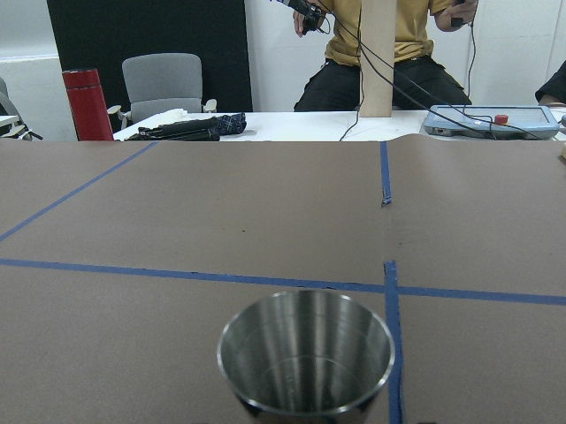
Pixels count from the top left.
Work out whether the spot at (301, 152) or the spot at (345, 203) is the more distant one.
The spot at (301, 152) lies farther out.
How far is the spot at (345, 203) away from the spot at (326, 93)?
Roughly 1.126 m.
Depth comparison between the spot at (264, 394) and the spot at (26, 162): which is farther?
The farther one is the spot at (26, 162).
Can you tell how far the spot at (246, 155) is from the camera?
The camera is 0.648 m from the spot at (246, 155).
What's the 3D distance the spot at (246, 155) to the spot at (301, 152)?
Best guess: 0.086 m.
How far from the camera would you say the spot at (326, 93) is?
Its depth is about 1.503 m.
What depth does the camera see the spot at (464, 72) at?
That's 2.300 m.
